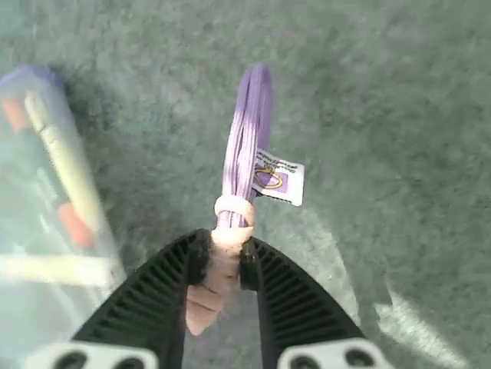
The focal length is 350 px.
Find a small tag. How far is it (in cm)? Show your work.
Position in the image: (278, 177)
Edges: (272, 197), (284, 160)
Size in the image = √((284 − 272)² + (197 − 160)²) = 39 px
Real size ≈ 1.6 cm
Distance = focal length × real size ÷ size in the image = 350 × 1.6 ÷ 39 = 14.4 cm
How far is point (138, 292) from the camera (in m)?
0.09
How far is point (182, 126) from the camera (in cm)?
25.2
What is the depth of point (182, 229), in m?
0.26
